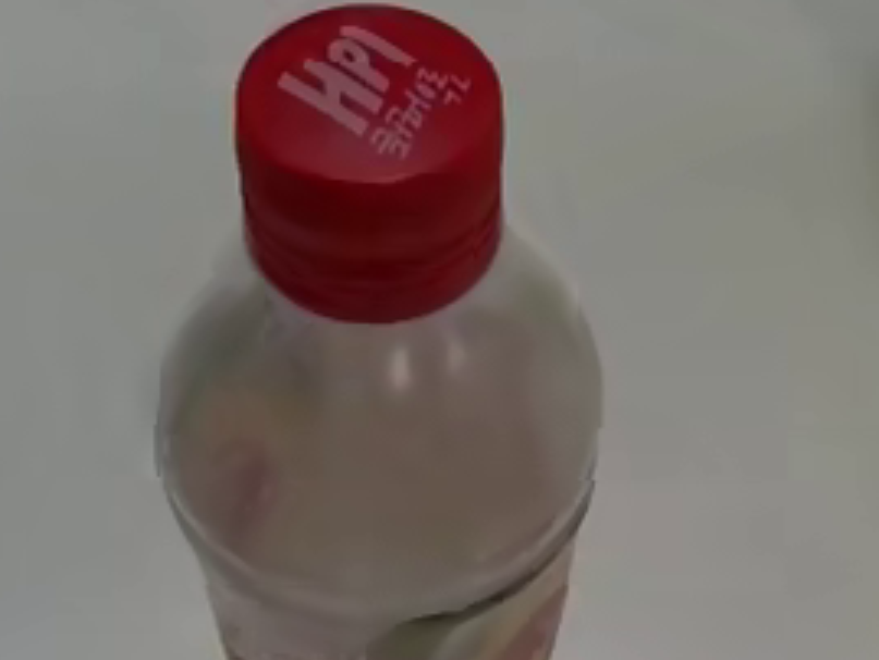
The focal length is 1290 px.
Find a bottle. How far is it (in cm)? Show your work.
Location: (380, 468)
Edges: (166, 377), (589, 477)
Apparent size = sqrt((589 - 166)^2 + (477 - 377)^2) = 435 px
Actual size: about 6.2 cm
Depth = focal length * actual size / apparent size = 1290 * 6.2 / 435 = 18.4 cm
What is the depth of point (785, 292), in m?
0.403
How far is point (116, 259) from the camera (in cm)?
37.8
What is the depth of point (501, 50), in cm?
44.7
